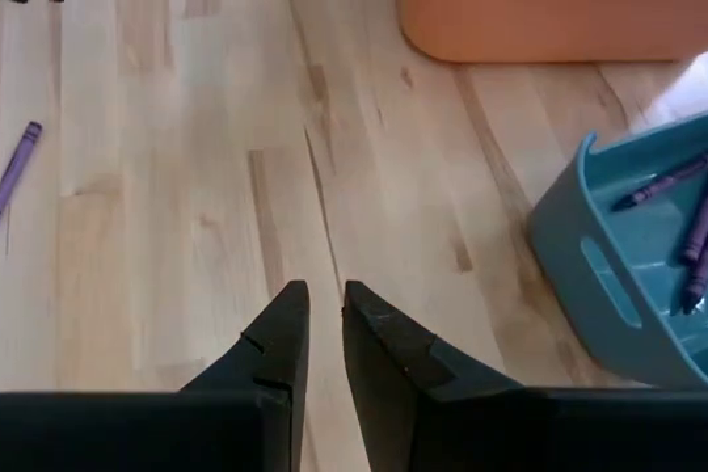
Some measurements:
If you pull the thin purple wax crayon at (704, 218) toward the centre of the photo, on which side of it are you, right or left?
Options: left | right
left
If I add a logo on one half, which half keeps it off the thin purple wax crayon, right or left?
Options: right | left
left
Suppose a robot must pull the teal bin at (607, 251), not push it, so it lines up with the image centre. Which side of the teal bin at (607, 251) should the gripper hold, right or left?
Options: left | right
left
